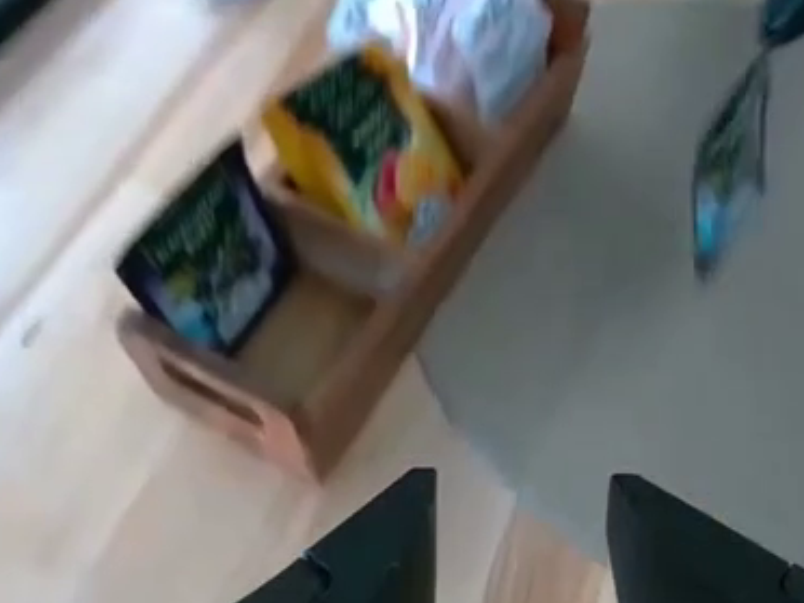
Tell me whether the jaws would still fall short of the dark green-printed sachet once pushed 9 cm along their axis. Answer yes or no. Yes.
hmm, the dark green-printed sachet... left of my hand or right? Left.
